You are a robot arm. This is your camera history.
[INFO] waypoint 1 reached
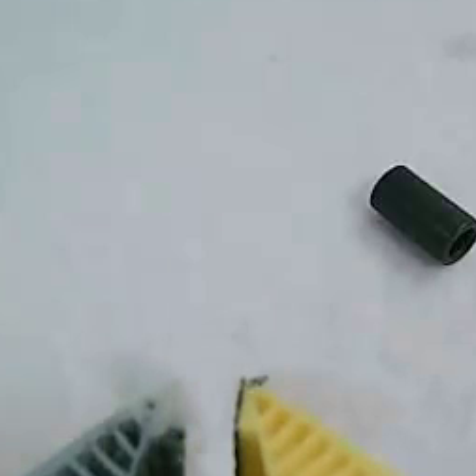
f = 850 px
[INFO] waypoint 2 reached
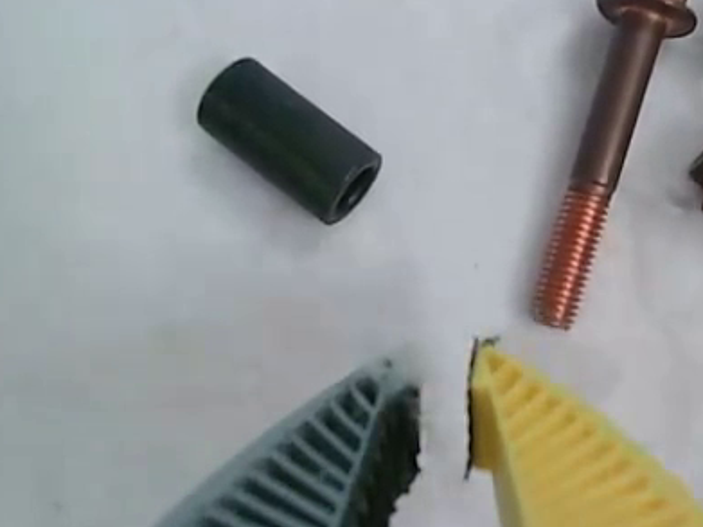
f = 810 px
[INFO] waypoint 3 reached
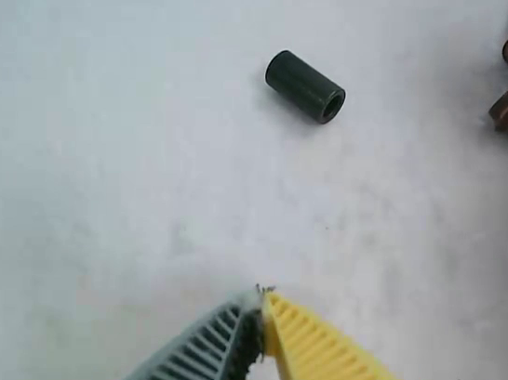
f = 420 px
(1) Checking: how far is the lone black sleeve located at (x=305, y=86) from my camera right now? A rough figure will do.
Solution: 190mm
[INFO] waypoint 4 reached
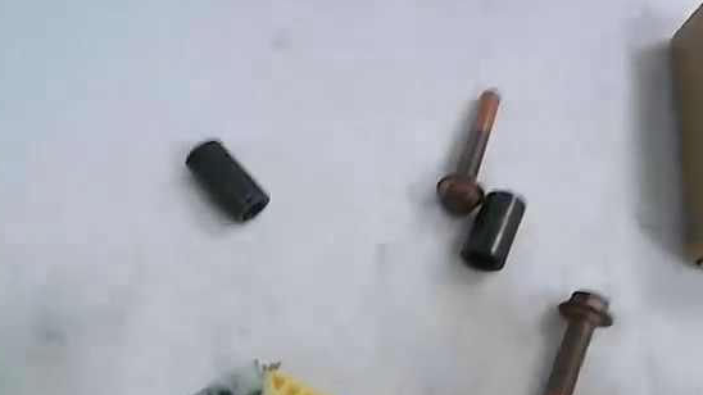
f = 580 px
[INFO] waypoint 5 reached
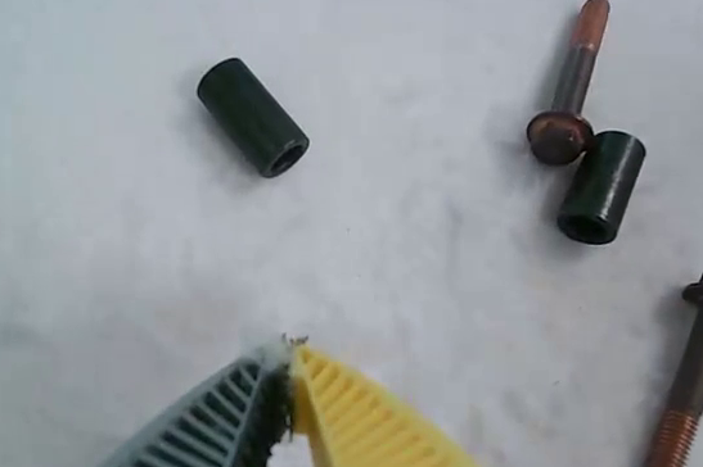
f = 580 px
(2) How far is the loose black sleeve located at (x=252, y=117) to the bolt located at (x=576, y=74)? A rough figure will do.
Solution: 116mm
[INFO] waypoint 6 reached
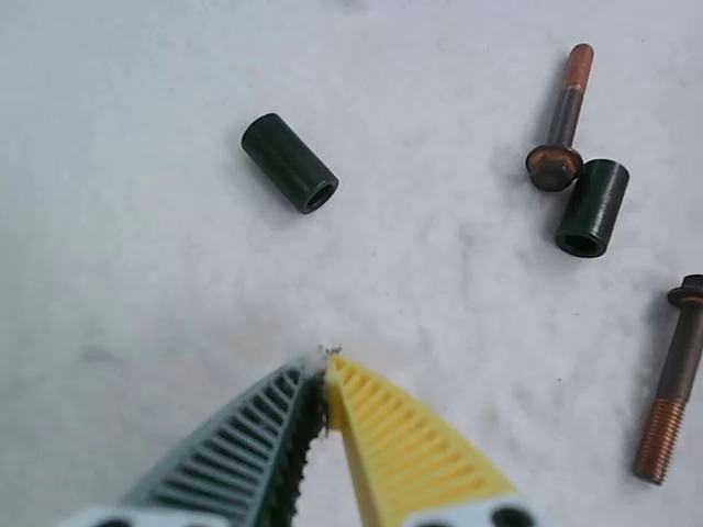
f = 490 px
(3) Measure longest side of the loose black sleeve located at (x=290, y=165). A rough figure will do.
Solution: 38mm
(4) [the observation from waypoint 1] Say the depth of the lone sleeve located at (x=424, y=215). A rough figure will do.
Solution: 281mm
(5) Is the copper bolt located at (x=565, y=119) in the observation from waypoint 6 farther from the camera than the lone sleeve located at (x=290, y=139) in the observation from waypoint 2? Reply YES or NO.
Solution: YES
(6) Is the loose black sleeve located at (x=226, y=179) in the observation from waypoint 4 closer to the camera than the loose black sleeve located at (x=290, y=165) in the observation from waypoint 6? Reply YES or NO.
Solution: NO
